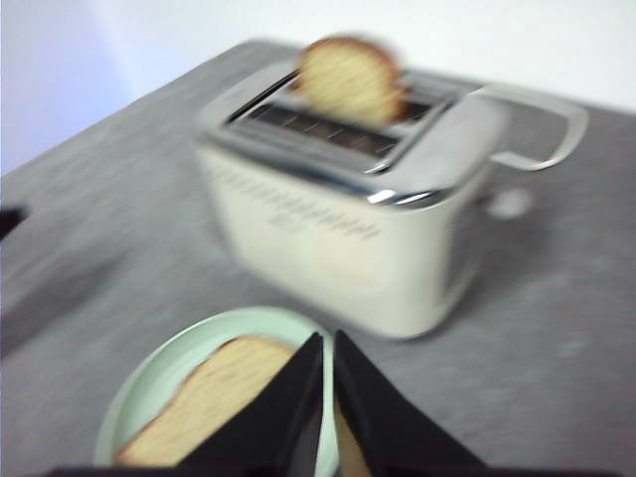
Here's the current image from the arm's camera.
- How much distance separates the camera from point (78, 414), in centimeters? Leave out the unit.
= 40.8
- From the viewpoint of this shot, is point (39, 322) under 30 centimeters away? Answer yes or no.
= no
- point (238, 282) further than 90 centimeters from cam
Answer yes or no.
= no
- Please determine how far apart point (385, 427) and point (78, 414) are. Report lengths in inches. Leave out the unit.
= 16.8
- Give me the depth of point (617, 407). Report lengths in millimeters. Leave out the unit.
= 353
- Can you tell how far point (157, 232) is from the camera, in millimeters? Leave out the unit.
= 572
